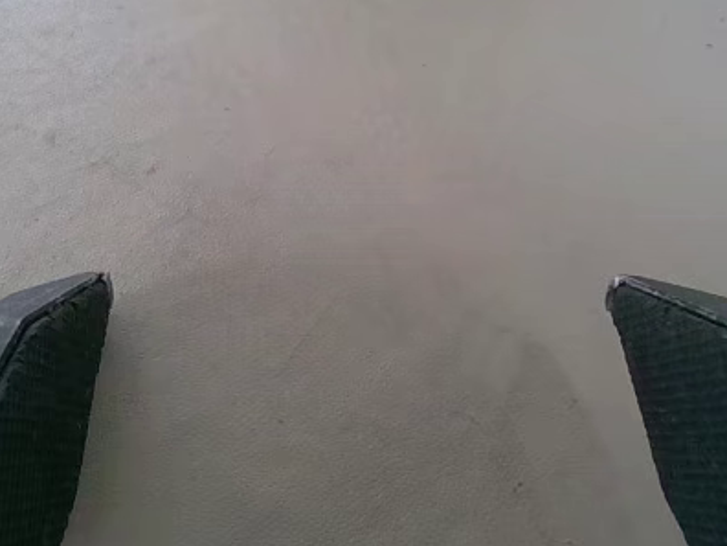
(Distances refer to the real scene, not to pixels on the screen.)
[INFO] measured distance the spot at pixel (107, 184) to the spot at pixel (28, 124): 2 cm.
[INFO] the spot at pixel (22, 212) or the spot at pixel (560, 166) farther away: The spot at pixel (560, 166).
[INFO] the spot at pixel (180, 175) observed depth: 12 cm.
